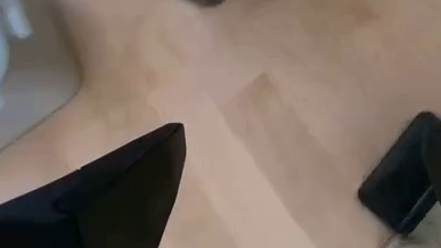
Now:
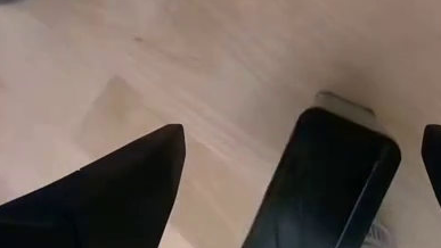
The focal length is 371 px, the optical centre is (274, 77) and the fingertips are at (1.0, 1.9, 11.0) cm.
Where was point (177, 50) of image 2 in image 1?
[312, 66]
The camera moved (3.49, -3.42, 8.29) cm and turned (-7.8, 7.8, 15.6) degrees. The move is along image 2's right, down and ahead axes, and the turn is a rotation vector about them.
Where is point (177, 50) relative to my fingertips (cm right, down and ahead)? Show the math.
Same point in image 1: (312, 66)
Lens distortion: small
With the camera's turn undone = (312, 66) rotated by (7.8, -7.8, -15.6) degrees = (251, 13)
Parallax in x = 251 - 177 = 74 px
Pixels from centre = 251 - 274 = -23 px
Depth = (focal length * move right - pixels from centre * move ahead) / parallax = (371 * 3.49 - (-23) * 8.29) / 74 = (1294.79 - (-190.67)) / 74 = 1485.46 / 74 = 20.1 cm
Right of the camera = (x - centre x) * depth / focal length = (177 - 274) * 20.1 / 371 = -5.3 cm
Down from the camera = (y - centre y) * depth / focal length = (50 - 77) * 20.1 / 371 = -1.5 cm
From the fingertips = (right, down, depth) - fingertips = (-5.3, -1.5, 20.1) - (1.0, 1.9, 11.0) = (-6.3, -3.4, 9.1) cm
Would closing now pinch that exact spot? no
